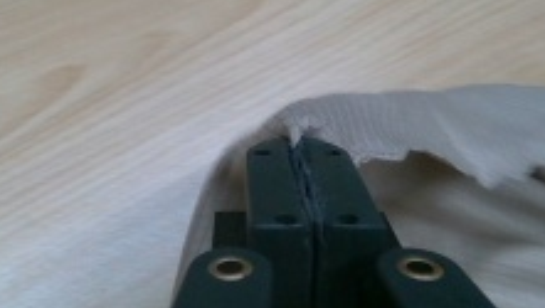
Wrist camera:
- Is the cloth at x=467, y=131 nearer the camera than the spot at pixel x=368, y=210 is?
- No
